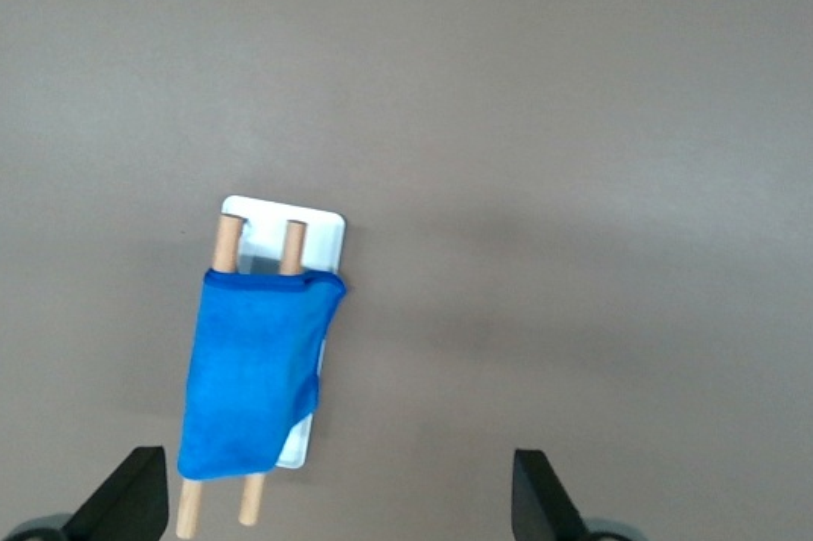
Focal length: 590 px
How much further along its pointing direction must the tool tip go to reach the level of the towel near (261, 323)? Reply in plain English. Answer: 24.2 cm forward.
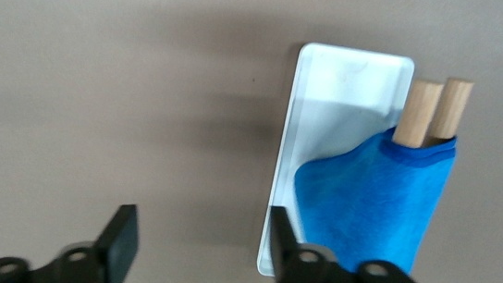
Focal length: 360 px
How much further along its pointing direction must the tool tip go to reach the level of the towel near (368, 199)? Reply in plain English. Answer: 5.7 cm forward.
